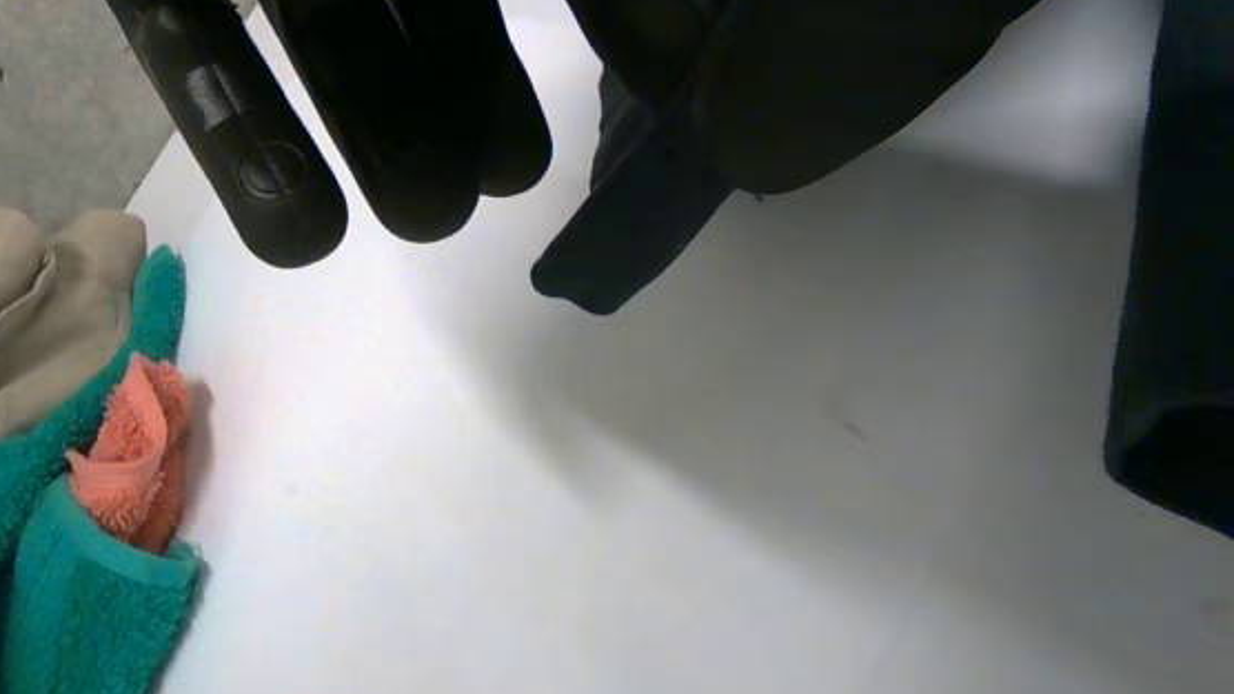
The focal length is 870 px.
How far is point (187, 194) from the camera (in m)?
0.47
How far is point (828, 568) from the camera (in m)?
0.13
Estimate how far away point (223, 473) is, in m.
0.27
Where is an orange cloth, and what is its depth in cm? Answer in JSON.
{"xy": [136, 453], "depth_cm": 26.1}
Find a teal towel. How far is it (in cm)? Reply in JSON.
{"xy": [61, 599], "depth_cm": 23.5}
